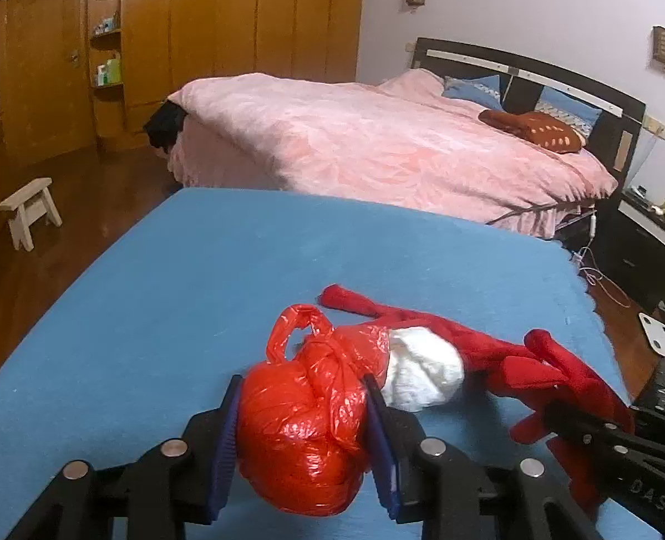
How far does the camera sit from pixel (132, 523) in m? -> About 0.042 meters.
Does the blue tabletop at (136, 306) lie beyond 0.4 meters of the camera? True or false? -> False.
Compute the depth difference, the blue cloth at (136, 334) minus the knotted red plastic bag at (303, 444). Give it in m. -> I'd say 0.145 meters.
